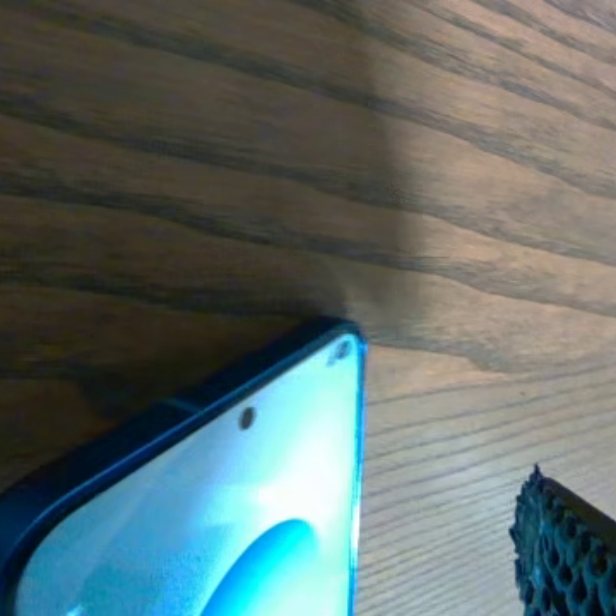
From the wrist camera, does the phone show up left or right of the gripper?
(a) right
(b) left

b

